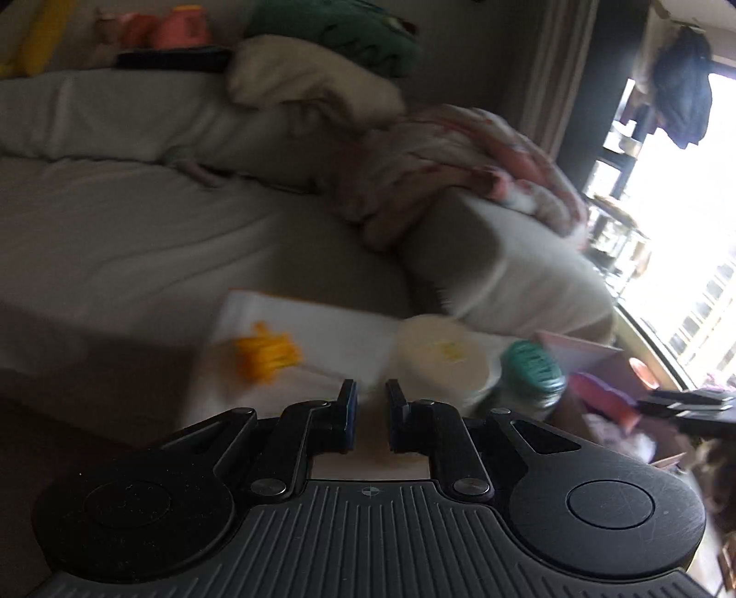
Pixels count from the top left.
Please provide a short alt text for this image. A black gripper faces a low surface holding several containers and a small orange object, with a sofa behind it.
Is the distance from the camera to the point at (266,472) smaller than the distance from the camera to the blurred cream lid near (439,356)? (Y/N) Y.
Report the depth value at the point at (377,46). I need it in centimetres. 68.3 centimeters, roughly.
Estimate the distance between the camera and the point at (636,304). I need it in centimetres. Approximately 197.7 centimeters.
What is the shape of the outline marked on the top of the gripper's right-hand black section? Oval
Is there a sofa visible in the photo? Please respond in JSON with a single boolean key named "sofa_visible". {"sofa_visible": true}
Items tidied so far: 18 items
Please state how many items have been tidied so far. So far, 18 items have been tidied.
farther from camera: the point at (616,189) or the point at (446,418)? The point at (616,189) is the farther one.
